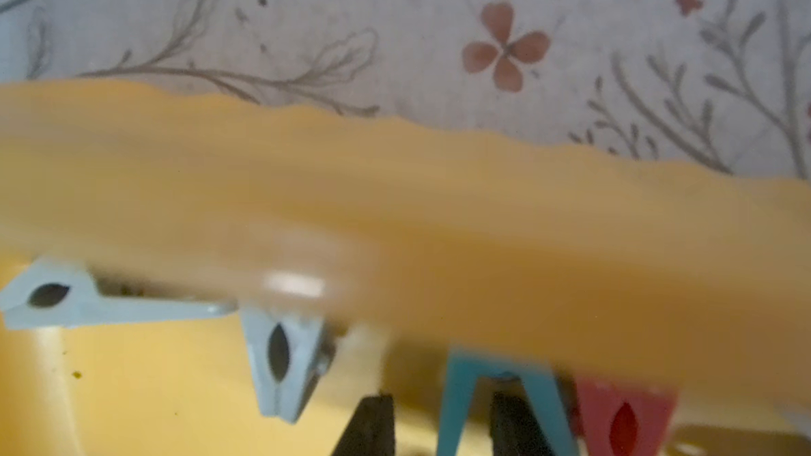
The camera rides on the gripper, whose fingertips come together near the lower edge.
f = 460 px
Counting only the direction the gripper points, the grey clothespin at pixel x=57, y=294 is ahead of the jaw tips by 13 millimeters.
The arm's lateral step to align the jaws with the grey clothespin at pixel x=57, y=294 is 83 millimeters to the left.
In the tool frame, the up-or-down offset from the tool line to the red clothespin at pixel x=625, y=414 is 9 millimeters up.
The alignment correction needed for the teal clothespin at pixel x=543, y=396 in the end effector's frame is 19 millimeters to the right and 13 millimeters up.
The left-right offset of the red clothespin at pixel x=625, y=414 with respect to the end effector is 35 millimeters to the right.
